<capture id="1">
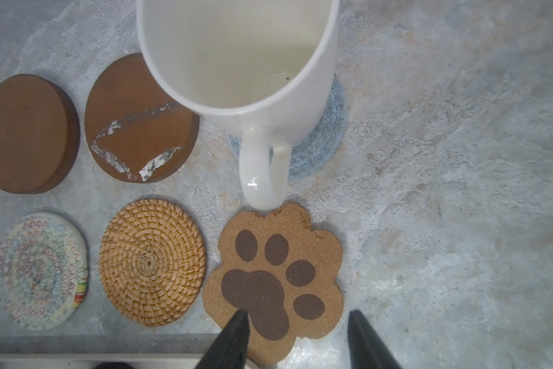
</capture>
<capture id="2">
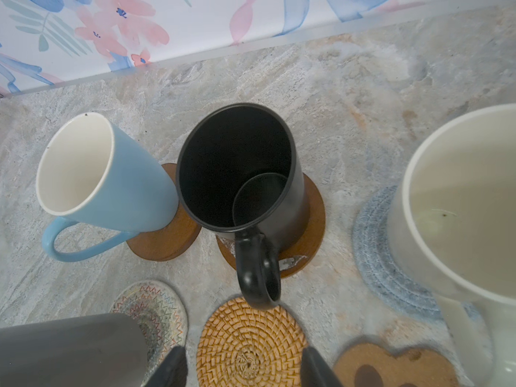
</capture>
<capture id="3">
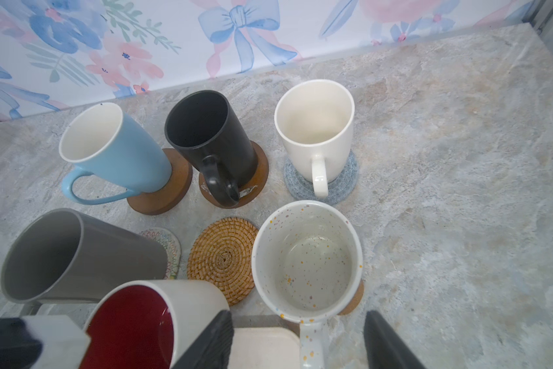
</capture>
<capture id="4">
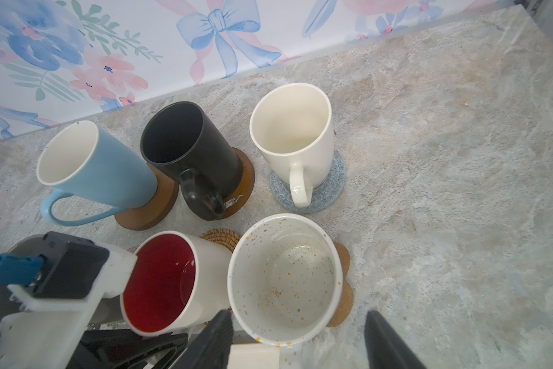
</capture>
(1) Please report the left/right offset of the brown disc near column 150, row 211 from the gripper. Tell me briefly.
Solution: Should be 0.218 m to the left.
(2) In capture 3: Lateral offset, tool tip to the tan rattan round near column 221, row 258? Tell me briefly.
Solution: It comes to 0.097 m to the left.
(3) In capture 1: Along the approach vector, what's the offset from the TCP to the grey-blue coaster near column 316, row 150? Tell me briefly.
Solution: 0.114 m ahead.
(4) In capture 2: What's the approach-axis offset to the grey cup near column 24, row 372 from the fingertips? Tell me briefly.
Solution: 0.027 m more.
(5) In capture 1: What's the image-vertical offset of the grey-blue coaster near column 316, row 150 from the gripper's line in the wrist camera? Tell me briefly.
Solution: 0.038 m up in the tool frame.
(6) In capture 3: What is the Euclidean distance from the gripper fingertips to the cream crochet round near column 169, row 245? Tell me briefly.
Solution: 0.281 m away.
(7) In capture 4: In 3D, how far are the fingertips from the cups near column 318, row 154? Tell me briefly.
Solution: Looks like 0.146 m.
